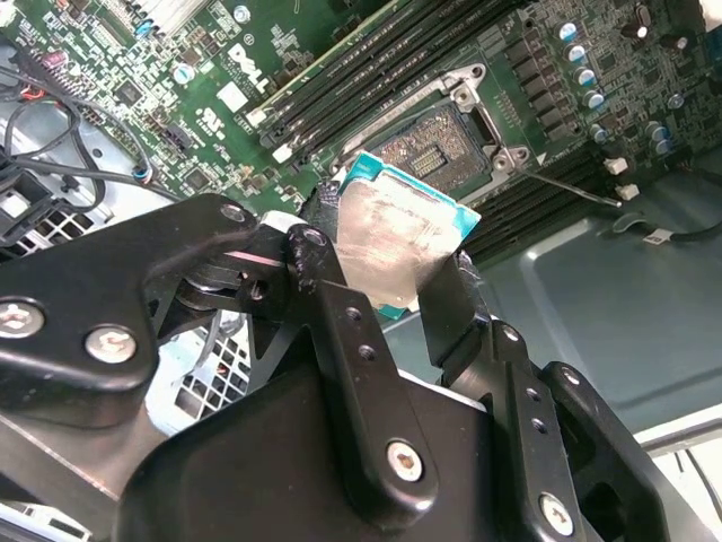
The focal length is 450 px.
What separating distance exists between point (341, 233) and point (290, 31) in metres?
0.145

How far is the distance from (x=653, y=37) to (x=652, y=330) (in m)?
0.148

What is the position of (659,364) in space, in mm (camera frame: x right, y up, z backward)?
(135, -43, -200)

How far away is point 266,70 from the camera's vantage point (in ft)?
0.783

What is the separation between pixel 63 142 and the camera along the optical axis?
26.1 centimetres

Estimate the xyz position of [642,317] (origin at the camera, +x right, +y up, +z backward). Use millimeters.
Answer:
(141, -24, -220)

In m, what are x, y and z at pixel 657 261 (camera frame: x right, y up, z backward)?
(0.160, 0.004, -0.237)

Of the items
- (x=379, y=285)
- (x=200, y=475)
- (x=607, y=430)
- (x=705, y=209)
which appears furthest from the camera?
(x=705, y=209)

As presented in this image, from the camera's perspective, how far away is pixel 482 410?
0.092 m

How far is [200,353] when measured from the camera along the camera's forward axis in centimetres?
25.1

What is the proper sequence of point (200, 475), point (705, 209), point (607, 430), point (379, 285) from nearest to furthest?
point (200, 475), point (607, 430), point (379, 285), point (705, 209)

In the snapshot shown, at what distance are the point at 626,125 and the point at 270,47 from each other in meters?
0.202

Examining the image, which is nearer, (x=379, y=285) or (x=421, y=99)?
(x=379, y=285)

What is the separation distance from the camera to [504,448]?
0.263 ft

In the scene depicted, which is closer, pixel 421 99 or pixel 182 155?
pixel 421 99

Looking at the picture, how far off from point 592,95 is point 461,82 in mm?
70

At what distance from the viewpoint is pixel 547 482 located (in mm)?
73

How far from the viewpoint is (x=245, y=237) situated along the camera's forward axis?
0.105m

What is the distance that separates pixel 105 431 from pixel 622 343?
22.7 centimetres

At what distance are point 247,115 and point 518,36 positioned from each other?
14.5 cm

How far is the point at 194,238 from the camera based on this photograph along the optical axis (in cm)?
9.2

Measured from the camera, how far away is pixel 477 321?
0.118 m

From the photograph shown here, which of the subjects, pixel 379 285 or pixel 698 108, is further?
pixel 698 108
